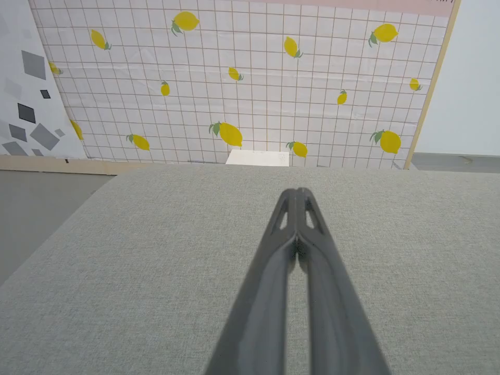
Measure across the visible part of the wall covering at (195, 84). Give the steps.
Physical span ≈ 126.7 cm
Endpoints: (57, 84), (429, 84)
Span in the image = 429 - 57 = 372 px
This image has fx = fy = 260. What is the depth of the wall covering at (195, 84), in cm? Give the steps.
Distance from the camera = focal length * physical span / span in the image = 260 * 126.7 / 372 = 88.6 cm
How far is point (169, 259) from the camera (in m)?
0.28
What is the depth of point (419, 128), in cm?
93.1
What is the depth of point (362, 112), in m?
0.90
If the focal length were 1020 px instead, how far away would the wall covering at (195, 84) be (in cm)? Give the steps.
Distance from the camera = focal length * physical span / span in the image = 1020 * 126.7 / 372 = 347.4 cm
